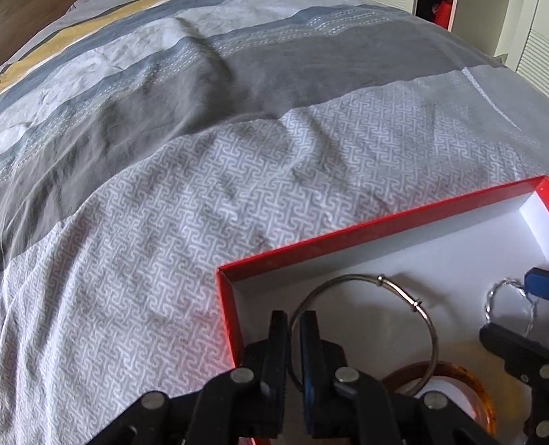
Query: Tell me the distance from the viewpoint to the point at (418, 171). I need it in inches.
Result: It's about 6.5 inches away.
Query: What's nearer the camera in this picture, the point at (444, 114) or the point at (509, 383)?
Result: The point at (509, 383), by the look of it.
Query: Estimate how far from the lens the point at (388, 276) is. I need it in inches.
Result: Somewhere near 5.3 inches.
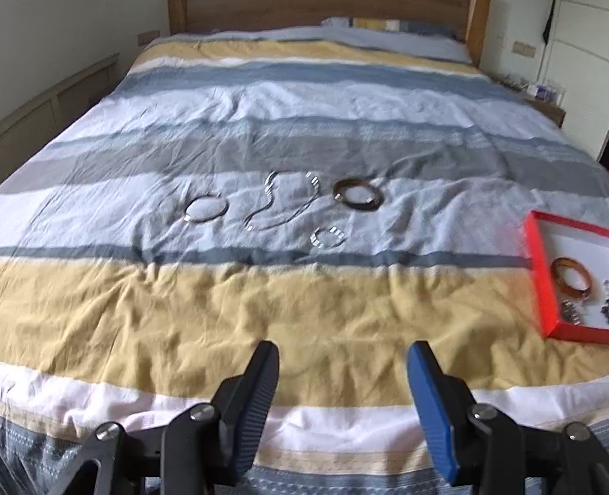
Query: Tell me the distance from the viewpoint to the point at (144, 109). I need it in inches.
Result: It's about 34.5 inches away.
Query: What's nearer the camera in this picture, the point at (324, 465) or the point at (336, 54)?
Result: The point at (324, 465), by the look of it.
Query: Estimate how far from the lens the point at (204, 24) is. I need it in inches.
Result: Somewhere near 62.1 inches.
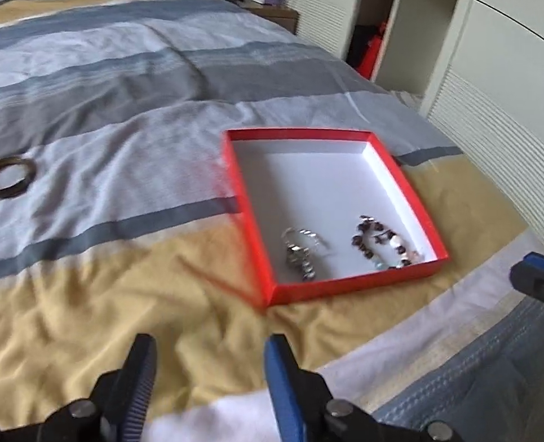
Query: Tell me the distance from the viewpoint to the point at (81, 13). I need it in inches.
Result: It's about 34.0 inches away.
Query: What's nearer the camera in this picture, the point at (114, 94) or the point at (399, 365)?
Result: The point at (399, 365), by the look of it.
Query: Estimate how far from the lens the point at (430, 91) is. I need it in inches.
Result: Somewhere near 47.8 inches.
